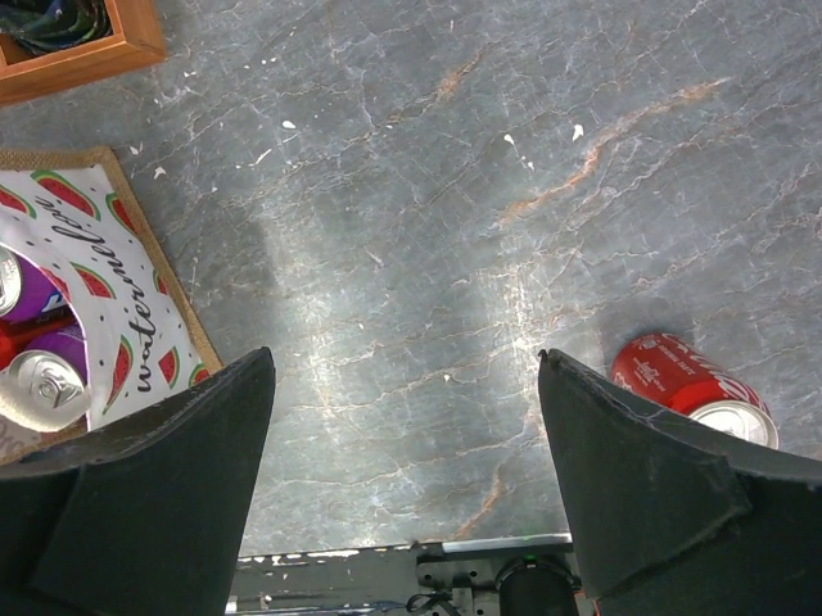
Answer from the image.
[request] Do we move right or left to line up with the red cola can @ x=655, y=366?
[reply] Right.
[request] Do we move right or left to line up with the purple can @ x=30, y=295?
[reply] Left.
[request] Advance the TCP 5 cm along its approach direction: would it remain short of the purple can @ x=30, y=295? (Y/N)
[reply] Y.
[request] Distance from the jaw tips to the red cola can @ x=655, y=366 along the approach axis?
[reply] Roughly 9.1 cm.
